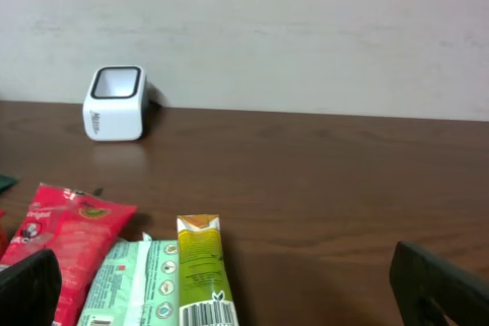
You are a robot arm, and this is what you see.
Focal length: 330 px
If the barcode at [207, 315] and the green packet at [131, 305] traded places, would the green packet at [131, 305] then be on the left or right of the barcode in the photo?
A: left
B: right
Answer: B
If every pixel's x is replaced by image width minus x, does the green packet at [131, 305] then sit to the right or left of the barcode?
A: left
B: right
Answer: B
